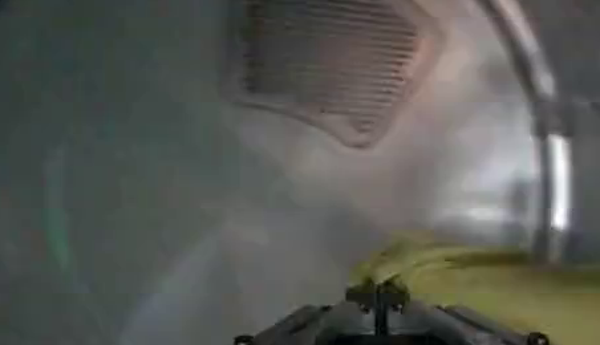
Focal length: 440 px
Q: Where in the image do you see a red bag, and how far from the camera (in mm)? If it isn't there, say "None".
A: None
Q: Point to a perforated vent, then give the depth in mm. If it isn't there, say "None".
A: x=323, y=39, 249 millimetres
